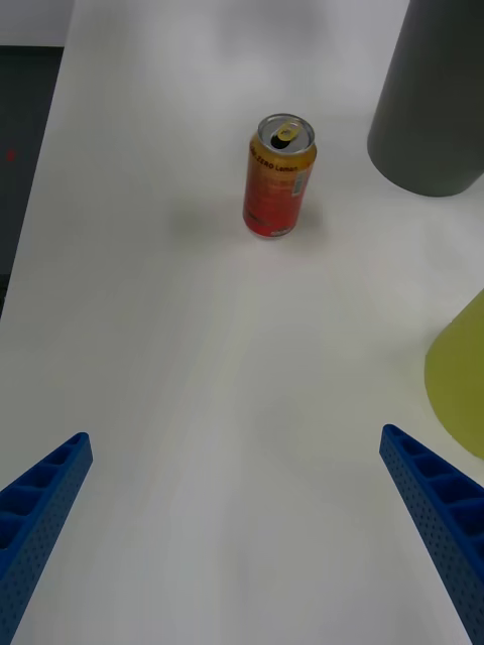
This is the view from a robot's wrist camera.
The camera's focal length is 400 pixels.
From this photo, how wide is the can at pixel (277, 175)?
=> around 2.4 inches
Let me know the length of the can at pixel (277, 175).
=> around 5.0 inches
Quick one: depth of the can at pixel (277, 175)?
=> around 14.7 inches
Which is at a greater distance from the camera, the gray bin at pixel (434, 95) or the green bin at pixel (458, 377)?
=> the gray bin
